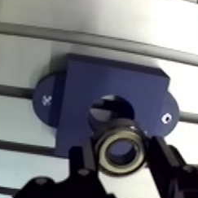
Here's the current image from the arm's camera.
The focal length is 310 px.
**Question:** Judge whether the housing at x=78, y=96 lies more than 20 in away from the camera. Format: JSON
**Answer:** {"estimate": false}

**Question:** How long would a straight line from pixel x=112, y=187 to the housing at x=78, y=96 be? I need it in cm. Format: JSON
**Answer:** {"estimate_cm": 11}

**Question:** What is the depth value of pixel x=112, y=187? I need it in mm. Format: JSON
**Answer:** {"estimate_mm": 284}

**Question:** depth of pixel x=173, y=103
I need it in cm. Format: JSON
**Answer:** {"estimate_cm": 25}

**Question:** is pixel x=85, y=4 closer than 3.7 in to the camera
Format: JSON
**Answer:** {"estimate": false}

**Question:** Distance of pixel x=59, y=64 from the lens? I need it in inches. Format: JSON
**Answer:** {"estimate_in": 9}

